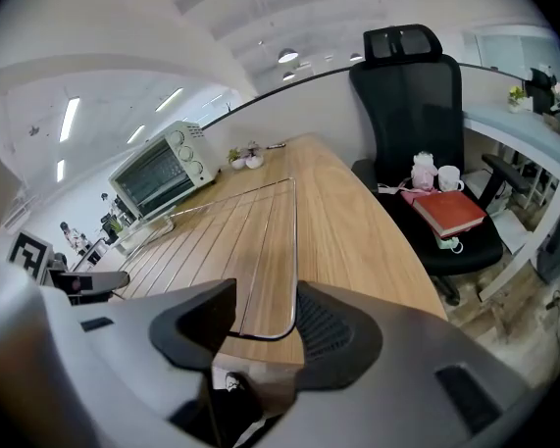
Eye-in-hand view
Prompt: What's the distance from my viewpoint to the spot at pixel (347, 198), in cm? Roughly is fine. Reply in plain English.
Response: 20 cm or so.

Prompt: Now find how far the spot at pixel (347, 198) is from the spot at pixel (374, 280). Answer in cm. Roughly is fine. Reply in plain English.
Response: The distance is about 12 cm.

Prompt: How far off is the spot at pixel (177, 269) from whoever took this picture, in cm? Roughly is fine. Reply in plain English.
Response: 21 cm from the camera.

